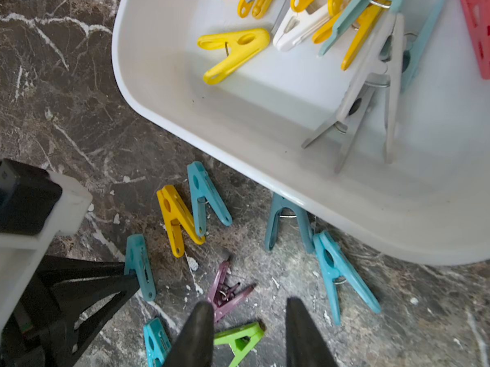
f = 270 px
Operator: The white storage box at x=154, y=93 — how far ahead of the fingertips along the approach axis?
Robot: about 13.2 cm
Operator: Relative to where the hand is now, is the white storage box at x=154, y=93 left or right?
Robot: left
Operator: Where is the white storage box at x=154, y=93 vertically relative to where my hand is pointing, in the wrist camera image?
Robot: 3.9 cm up
